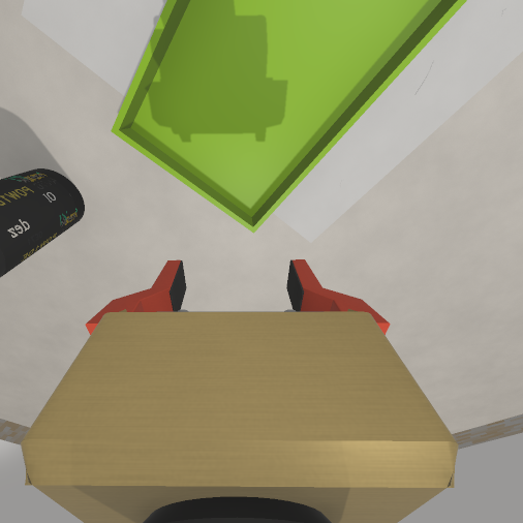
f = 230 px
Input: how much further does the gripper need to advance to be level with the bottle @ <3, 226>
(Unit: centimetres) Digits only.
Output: 5.1
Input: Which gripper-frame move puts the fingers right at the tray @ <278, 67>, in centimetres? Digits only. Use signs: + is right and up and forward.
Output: +3.5, +11.0, +14.0
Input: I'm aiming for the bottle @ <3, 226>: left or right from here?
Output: left
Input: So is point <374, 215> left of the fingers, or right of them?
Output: right
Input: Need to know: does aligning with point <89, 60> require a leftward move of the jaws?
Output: Yes.
